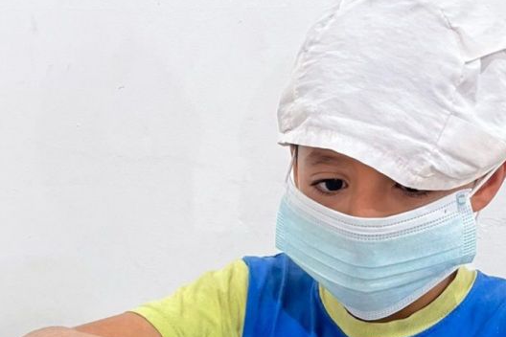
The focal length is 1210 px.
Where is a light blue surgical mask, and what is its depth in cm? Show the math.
Position in the image: (377, 249)
Edge pixels: (275, 243), (474, 251)
Span in pixels = sqrt((474 - 275)**2 + (251 - 243)**2) = 199 px
True span ~ 12.9 cm
Distance from the camera = focal length * true span / span in pixels = 1210 * 12.9 / 199 = 78.4 cm
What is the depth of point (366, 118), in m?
0.738
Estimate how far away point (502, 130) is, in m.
0.750
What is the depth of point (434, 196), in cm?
77.8
